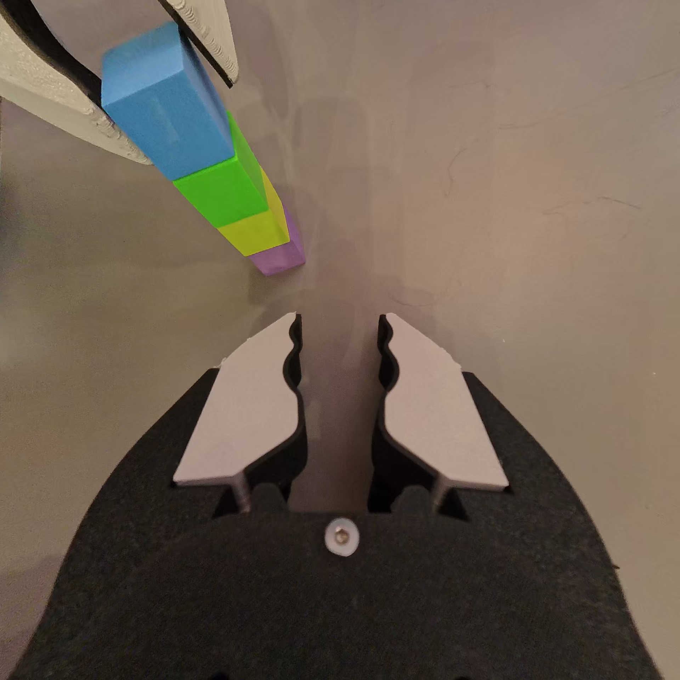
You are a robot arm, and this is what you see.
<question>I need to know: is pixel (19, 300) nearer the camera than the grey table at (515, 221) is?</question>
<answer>No</answer>
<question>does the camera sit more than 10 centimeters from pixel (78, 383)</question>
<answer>Yes</answer>
